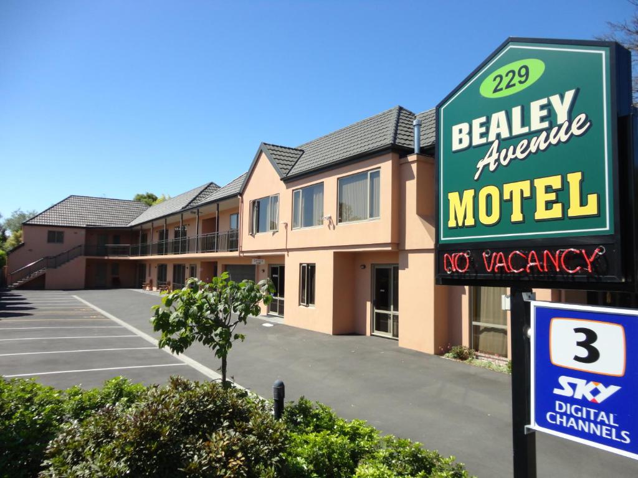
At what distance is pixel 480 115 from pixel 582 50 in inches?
39.4

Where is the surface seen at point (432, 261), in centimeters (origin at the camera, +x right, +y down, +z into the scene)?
(325, 65, 1168)

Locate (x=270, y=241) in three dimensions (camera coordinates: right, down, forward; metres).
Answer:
(-2.23, 0.10, 18.81)

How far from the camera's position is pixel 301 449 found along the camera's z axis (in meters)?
4.48

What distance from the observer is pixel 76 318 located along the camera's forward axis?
18.8 metres

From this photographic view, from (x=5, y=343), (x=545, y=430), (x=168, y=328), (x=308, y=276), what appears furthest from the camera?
(x=308, y=276)

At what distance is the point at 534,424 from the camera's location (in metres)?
3.33

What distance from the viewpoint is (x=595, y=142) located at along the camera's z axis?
3385 mm

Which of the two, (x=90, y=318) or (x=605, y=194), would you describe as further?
(x=90, y=318)

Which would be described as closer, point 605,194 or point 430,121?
point 605,194

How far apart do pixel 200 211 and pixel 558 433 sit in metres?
27.9

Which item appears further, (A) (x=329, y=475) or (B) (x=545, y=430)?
(A) (x=329, y=475)

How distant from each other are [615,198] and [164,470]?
4.51 meters

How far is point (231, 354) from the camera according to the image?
12.0 m

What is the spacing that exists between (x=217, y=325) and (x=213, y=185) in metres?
30.6

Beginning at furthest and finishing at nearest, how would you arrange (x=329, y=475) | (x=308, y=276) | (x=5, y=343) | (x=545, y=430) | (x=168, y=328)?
(x=308, y=276) > (x=5, y=343) > (x=168, y=328) > (x=329, y=475) > (x=545, y=430)

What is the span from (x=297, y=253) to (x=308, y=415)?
11447 mm

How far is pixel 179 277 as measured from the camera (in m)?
33.3

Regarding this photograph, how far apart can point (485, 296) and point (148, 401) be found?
9.10 meters

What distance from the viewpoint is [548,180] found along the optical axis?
12.0ft

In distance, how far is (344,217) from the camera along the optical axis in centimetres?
1465

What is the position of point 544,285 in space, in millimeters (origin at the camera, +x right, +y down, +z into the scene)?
(2044, 420, 3682)

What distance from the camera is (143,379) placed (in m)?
9.06
